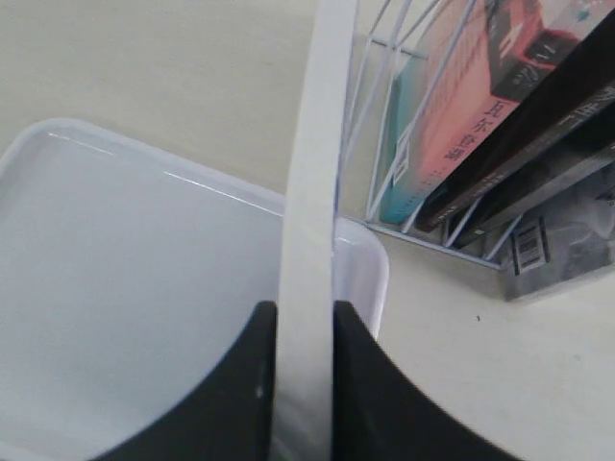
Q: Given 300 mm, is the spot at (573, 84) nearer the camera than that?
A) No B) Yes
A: B)
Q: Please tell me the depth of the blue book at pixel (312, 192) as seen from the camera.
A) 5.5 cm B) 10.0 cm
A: B)
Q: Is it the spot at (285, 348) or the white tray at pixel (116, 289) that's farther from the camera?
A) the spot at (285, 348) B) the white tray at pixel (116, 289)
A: B)
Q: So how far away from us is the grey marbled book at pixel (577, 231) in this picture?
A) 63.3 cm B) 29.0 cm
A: B)
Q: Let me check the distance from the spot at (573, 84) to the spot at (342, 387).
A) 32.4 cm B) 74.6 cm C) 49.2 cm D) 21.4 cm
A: D)
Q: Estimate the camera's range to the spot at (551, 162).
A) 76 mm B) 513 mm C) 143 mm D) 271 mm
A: D)
